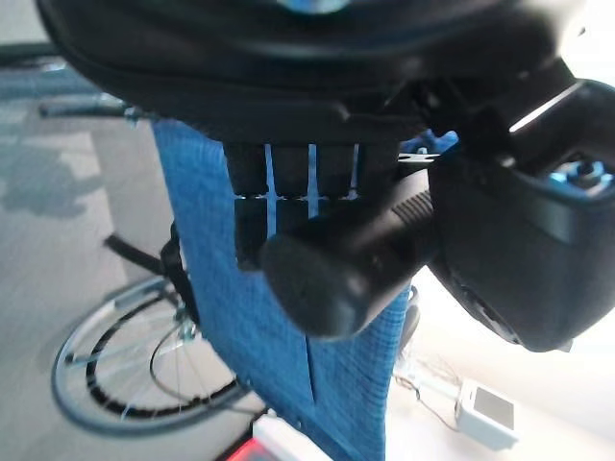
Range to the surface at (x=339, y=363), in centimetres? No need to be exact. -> 23cm
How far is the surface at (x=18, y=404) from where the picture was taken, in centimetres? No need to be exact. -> 63cm
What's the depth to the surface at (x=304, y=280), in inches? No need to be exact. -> 3in
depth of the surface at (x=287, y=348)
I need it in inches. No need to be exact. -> 11in
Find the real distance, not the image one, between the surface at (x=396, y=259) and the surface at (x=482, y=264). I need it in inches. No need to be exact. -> 1in
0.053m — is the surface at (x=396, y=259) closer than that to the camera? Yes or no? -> no
